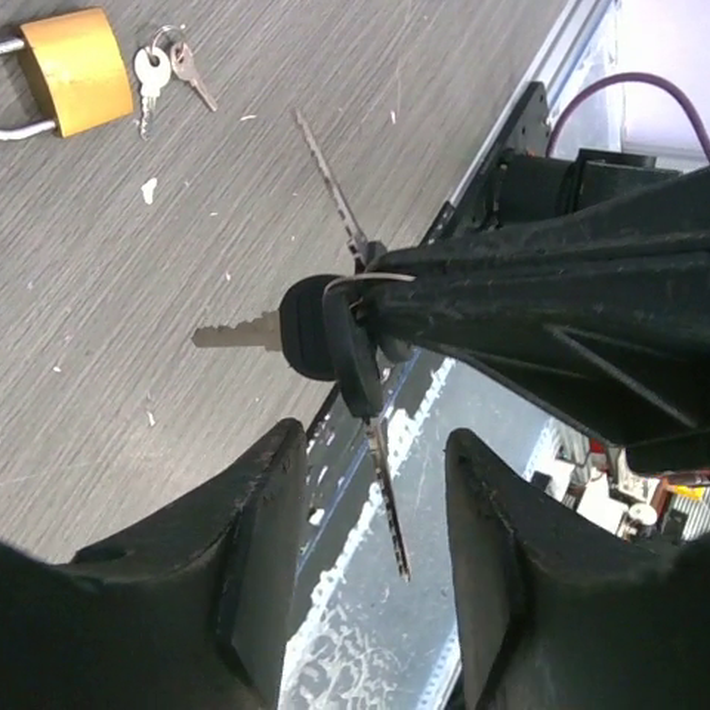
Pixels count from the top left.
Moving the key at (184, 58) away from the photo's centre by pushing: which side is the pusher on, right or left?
Right.
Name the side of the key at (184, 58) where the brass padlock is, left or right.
Left.
